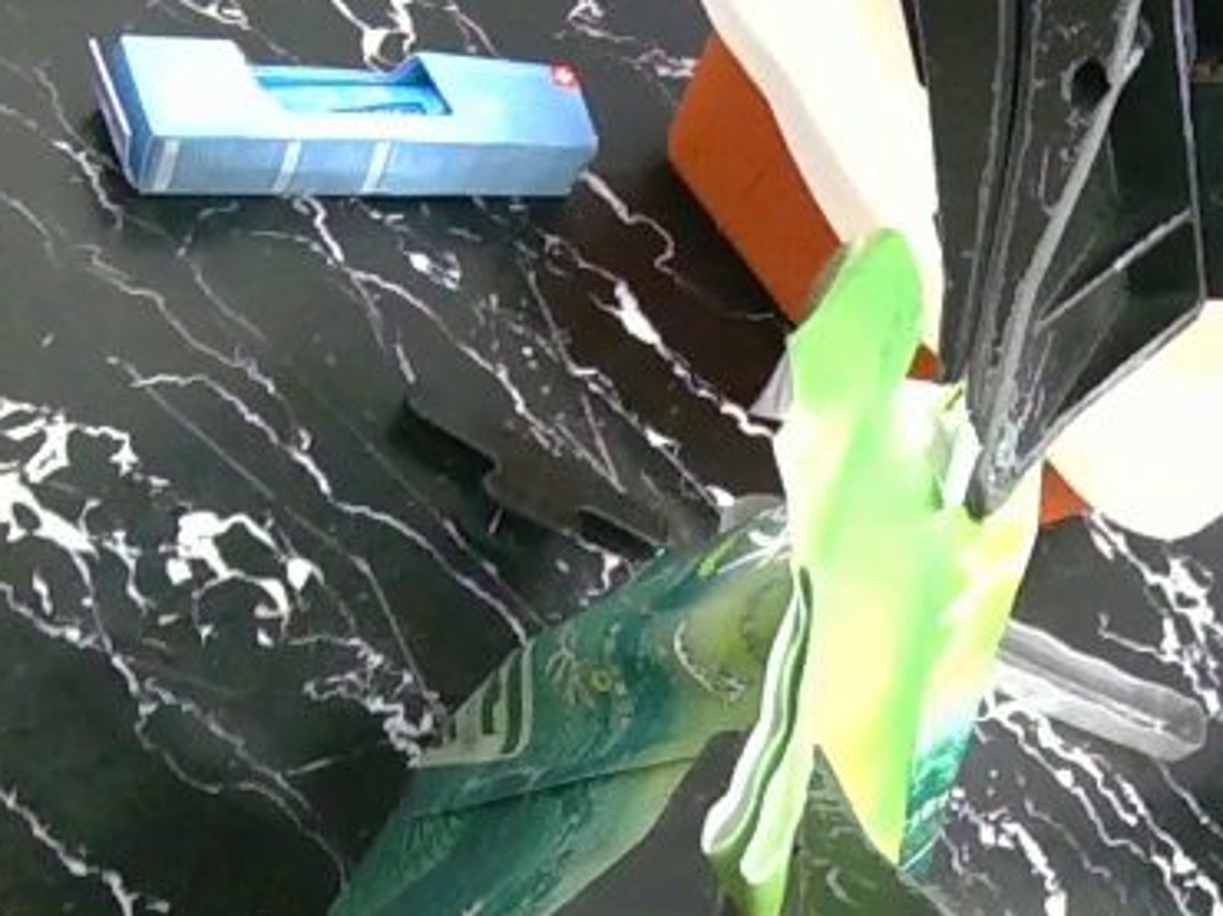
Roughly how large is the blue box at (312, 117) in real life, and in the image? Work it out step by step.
Physical size ~ 16.5 cm
Endpoints: (103, 114), (588, 121)
Size in the image = sqrt((588 - 103)**2 + (121 - 114)**2) = 485 px
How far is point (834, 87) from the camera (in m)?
0.436
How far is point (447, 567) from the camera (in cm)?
41.9
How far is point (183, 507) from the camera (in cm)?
38.1
